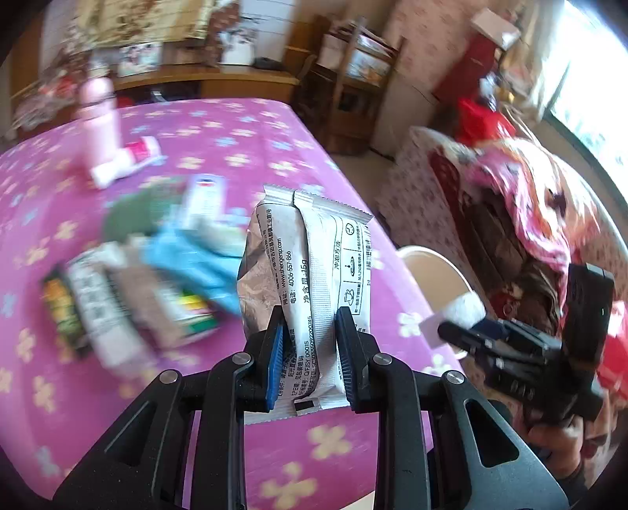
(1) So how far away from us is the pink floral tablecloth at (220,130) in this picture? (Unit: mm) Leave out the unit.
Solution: 438
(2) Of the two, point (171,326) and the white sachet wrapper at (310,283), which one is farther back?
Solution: point (171,326)
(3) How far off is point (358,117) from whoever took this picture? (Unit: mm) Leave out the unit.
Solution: 1284
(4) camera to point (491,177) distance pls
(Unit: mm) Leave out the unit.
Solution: 529
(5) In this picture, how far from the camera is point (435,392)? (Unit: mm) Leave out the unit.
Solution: 63
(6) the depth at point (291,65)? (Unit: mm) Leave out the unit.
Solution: 1271
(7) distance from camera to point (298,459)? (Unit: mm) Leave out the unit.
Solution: 155
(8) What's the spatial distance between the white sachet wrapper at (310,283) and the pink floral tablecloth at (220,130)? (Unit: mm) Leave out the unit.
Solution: 473
